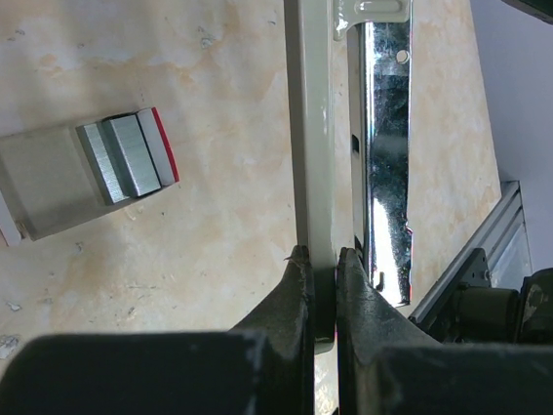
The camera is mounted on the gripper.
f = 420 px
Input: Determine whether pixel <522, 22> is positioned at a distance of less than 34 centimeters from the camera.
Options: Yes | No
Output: No
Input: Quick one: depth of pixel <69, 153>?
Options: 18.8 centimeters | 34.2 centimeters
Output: 18.8 centimeters
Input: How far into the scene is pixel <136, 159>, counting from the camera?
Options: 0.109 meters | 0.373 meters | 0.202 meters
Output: 0.202 meters
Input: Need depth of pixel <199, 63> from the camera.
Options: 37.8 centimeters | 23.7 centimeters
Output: 23.7 centimeters
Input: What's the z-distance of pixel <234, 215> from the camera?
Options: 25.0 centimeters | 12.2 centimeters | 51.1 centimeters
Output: 25.0 centimeters
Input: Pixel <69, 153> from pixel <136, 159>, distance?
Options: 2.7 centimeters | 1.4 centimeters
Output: 2.7 centimeters
